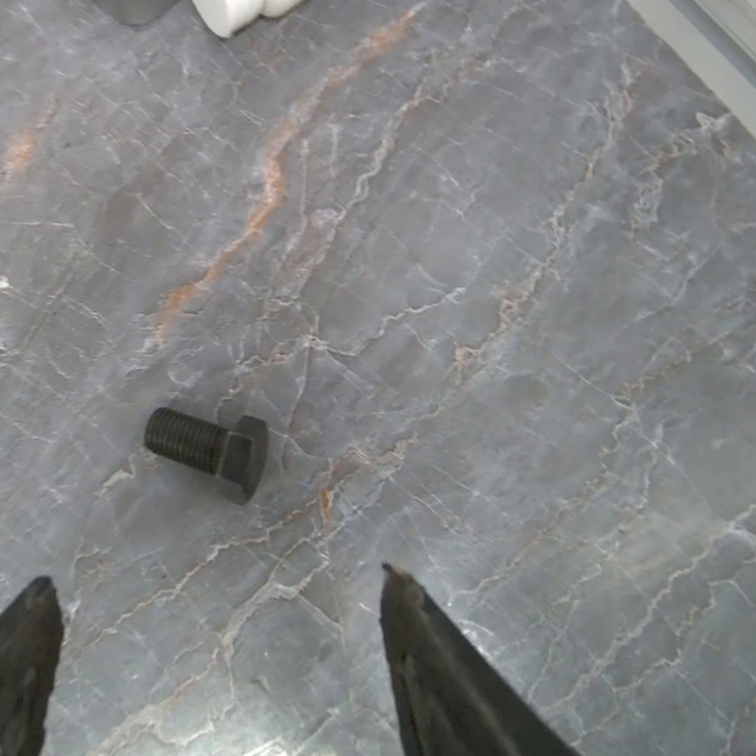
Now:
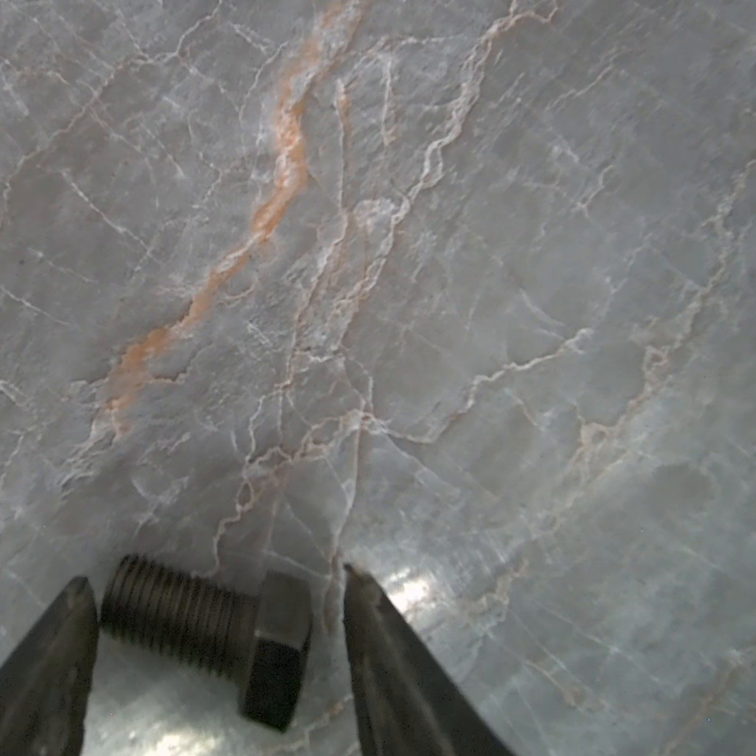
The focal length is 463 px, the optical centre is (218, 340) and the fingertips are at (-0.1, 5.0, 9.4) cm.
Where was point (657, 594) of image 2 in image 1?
[507, 458]
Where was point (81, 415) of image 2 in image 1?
[140, 333]
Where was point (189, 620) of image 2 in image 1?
[192, 436]
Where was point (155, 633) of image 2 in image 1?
[173, 443]
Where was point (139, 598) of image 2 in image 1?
[165, 427]
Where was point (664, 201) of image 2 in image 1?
[516, 208]
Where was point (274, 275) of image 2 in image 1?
[259, 254]
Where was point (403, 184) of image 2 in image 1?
[343, 200]
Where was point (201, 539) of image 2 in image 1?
[207, 408]
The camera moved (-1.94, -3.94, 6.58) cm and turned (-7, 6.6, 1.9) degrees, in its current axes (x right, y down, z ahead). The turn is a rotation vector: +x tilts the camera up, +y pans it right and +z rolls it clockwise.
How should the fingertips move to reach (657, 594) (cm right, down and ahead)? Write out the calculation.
Same point in image 1: (507, 458)
Lens distortion: small
With the camera's turn undone = (507, 458) rotated by (7, -6.6, -1.9) degrees = (435, 386)
Shift in x = 435 − 657 = -222 px
Pixels from centre = 435 − 218 = 217 px
Depth = (focal length × move right − pixels from centre × move ahead) ÷ shift = (463 × (-1.94) − 217 × 6.58) ÷ (-222) = (-898.22 − 1427.86) ÷ (-222) = -2326.08 ÷ (-222) = 10.5 cm
Right of the camera ≈ 10.0 cm
Down from the camera ≈ 5.4 cm
Offset = (right, down, depth) − fingertips = (10.0, 5.4, 10.5) − (-0.1, 5.0, 9.4) = (10.1, 0.4, 1.1) cm
Between the fingers? no
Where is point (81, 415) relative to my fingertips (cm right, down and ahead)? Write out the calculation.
Same point in image 1: (140, 333)
Lens distortion: small
With the camera's turn undone = (140, 333) rotated by (7, -6.6, -1.9) degrees = (82, 279)
Shift in y = 279 − 415 = -136 px
Pixels from centre = 279 − 340 = -61 px
Depth = (focal length × move down − pixels from centre × move ahead) ÷ shift = (463 × (-3.94) − (-61) × 6.58) ÷ (-136) = (-1824.22 − (-401.38)) ÷ (-136) = -1422.84 ÷ (-136) = 10.5 cm
Right of the camera = (x − centre x) × depth ÷ focal length = (81 − 218) × 10.5 ÷ 463 = -3.1 cm
Down from the camera = (y − centre y) × depth ÷ focal length = (415 − 340) × 10.5 ÷ 463 = 1.7 cm
Offset = (right, down, depth) − fingertips = (-3.1, 1.7, 10.5) − (-0.1, 5.0, 9.4) = (-3.0, -3.3, 1.1) cm
Between the fingers? no
